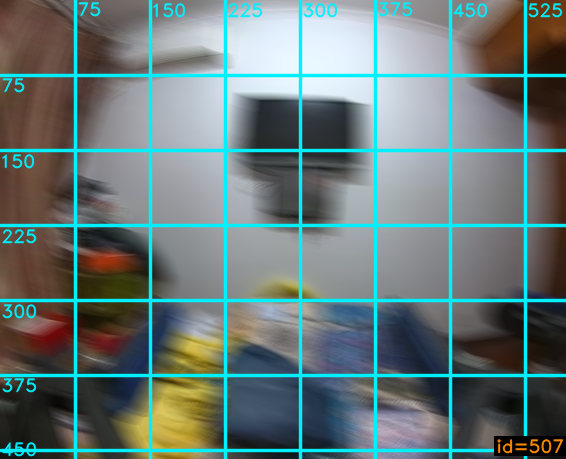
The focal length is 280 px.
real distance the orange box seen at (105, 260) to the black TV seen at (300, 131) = 1.4m
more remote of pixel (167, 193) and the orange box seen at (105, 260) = pixel (167, 193)
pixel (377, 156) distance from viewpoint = 1.7m
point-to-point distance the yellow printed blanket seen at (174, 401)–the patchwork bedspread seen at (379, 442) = 0.4m
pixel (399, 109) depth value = 1.7m
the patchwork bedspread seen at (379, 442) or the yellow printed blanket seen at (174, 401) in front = the patchwork bedspread
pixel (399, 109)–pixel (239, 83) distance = 1.1m
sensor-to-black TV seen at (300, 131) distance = 1.6m
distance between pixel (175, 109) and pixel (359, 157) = 1.3m
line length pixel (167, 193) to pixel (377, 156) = 1.4m
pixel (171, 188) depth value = 1.8m
